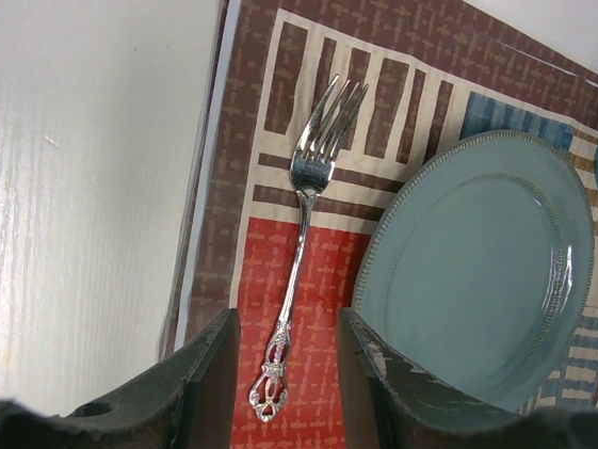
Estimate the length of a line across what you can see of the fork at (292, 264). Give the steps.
Real size ~ 18.9 cm
Opposite edges: (255, 410), (337, 94)
Apparent size = sqrt((337 - 255)**2 + (410 - 94)**2) = 326 px
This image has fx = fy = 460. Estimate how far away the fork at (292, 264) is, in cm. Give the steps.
Depth = focal length * real size / apparent size = 460 * 18.9 / 326 = 26.7 cm
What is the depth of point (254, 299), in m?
0.27
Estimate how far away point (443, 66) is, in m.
0.28
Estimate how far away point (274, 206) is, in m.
0.26
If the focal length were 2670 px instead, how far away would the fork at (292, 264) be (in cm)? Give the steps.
Depth = focal length * real size / apparent size = 2670 * 18.9 / 326 = 154.8 cm
